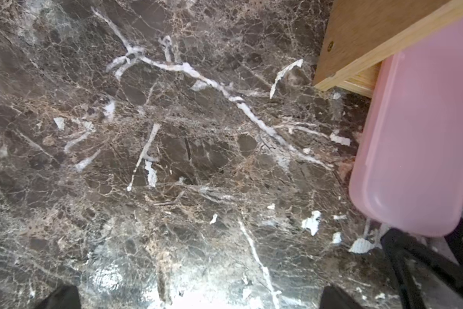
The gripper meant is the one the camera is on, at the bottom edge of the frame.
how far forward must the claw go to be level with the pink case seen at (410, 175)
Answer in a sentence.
Moving straight along its axis, the tool tip reaches the level of the pink case seen at (410, 175) after 8.8cm.

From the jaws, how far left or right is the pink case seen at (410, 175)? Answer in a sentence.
The left/right gap between the gripper fingers and the pink case seen at (410, 175) measures 14.5cm to the right.

